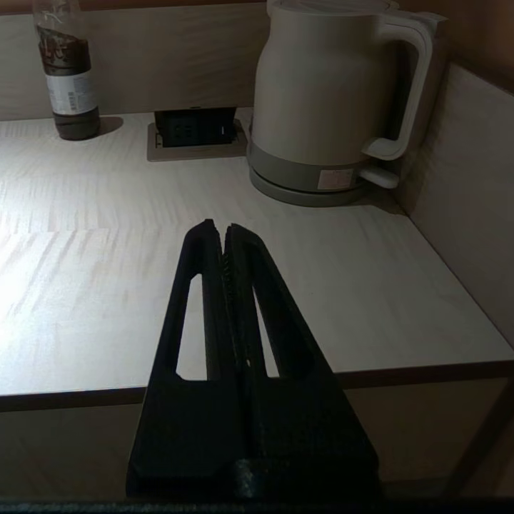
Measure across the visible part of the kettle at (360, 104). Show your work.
True span ≈ 16.0 cm
Edges: (256, 89), (417, 113)
Span in the image = √((417 - 256)² + (113 - 89)²) = 163 px
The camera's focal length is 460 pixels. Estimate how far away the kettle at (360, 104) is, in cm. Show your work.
Distance = focal length × true span / span in the image = 460 × 16.0 / 163 = 45.2 cm
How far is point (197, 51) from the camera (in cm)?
67.8
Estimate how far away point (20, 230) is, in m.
0.484
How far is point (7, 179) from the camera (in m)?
0.575
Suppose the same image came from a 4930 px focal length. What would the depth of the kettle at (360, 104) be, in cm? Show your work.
Distance = focal length × true span / span in the image = 4930 × 16.0 / 163 = 483.9 cm
